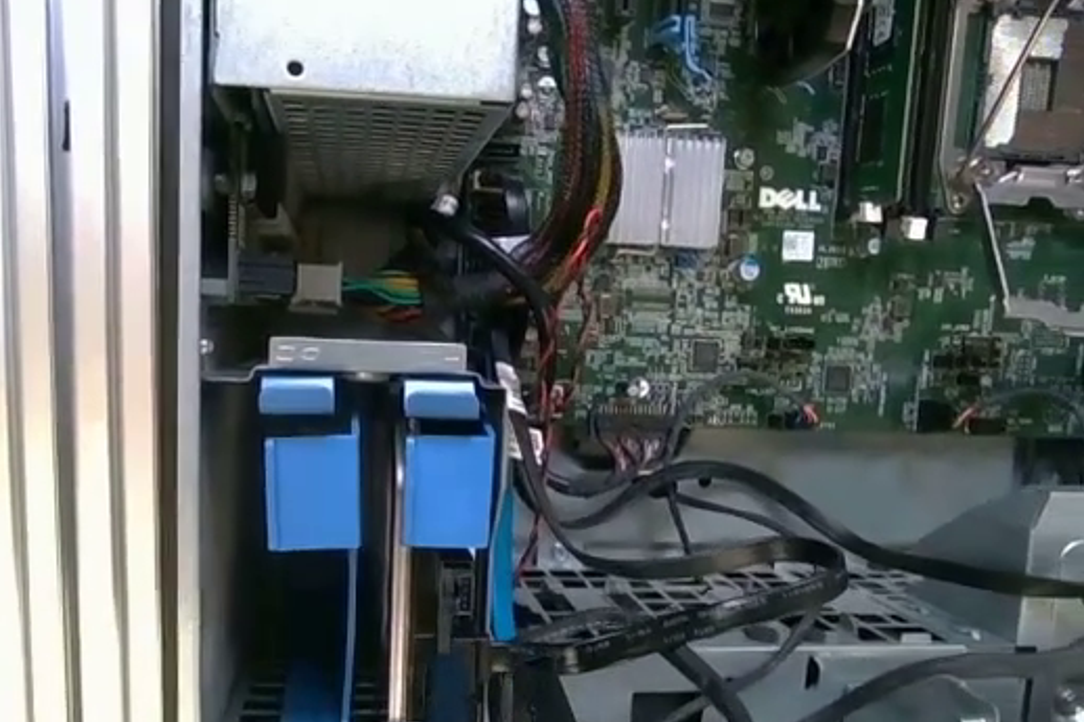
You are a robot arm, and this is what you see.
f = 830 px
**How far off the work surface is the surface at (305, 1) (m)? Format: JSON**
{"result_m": 0.163}

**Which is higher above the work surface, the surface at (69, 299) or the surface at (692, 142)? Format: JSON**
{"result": "surface at (692, 142)"}

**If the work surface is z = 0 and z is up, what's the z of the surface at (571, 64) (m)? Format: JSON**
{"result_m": 0.088}

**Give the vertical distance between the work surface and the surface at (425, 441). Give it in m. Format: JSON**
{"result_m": 0.152}

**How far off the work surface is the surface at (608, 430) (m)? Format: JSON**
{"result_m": 0.016}

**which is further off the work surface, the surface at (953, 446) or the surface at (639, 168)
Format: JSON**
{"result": "surface at (639, 168)"}

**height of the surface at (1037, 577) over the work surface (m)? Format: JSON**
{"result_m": 0.097}

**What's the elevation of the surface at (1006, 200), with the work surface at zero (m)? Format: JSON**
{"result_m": 0.023}

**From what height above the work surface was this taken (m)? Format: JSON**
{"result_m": 0.337}

